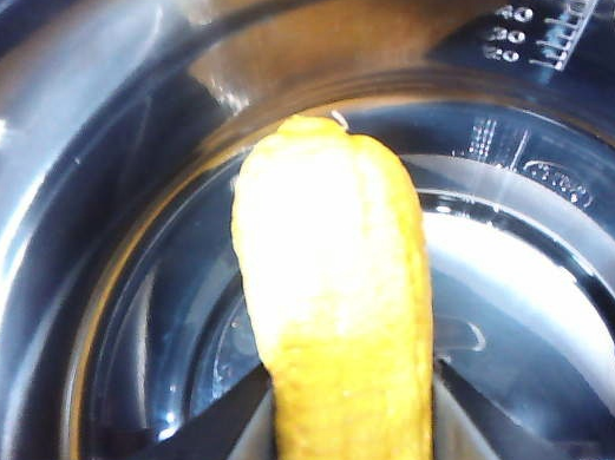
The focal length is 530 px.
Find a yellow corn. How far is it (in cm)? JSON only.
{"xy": [327, 232], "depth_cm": 10.1}
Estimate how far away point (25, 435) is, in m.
0.14
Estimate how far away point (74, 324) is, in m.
0.16
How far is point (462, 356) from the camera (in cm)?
17.3
